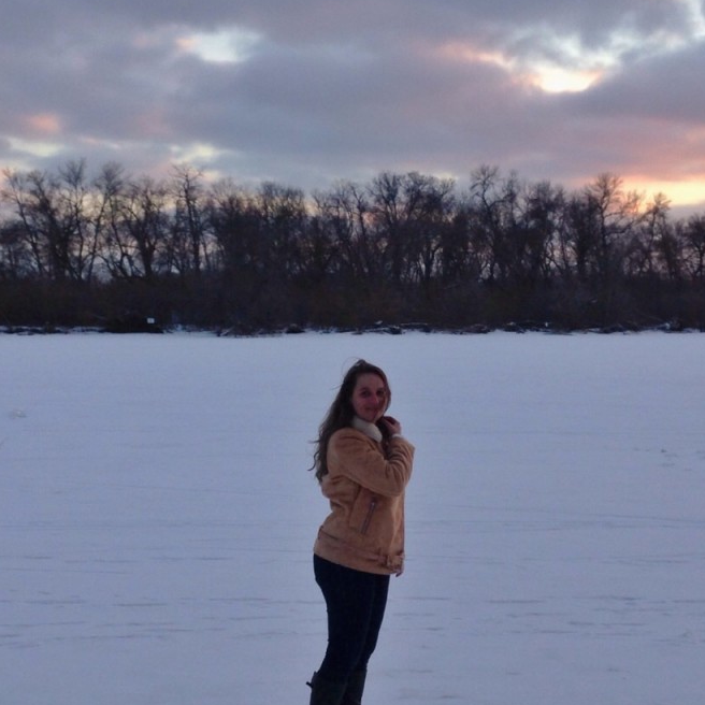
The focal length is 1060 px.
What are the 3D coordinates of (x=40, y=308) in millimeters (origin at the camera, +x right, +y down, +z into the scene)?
(-16189, -2253, 54921)

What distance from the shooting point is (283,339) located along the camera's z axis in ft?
146

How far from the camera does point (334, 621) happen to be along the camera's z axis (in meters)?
3.81

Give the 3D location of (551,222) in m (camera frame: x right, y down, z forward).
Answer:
(14.31, -9.29, 76.11)

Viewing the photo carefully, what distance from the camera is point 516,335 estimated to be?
4780 centimetres

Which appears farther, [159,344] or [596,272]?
[596,272]

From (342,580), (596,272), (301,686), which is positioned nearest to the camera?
(342,580)

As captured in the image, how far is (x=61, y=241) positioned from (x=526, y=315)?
33.4 meters

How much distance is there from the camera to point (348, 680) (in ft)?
12.8

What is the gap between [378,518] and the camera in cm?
372

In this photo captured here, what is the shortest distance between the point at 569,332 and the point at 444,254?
77.2ft

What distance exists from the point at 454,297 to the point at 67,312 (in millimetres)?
20326

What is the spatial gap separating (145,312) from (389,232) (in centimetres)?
2717

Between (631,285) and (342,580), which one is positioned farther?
(631,285)

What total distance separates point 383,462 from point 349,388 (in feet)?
0.92

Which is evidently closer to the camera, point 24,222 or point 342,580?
point 342,580

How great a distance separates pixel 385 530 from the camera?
12.2 ft

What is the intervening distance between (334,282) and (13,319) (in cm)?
2122

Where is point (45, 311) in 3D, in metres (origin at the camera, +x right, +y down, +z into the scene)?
(-15.87, -2.14, 54.81)

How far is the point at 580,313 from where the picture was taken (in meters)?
55.5

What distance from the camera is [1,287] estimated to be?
2231 inches

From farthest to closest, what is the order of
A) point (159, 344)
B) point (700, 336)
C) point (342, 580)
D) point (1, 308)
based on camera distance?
point (1, 308) > point (700, 336) > point (159, 344) > point (342, 580)

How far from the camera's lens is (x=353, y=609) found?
3.76 m
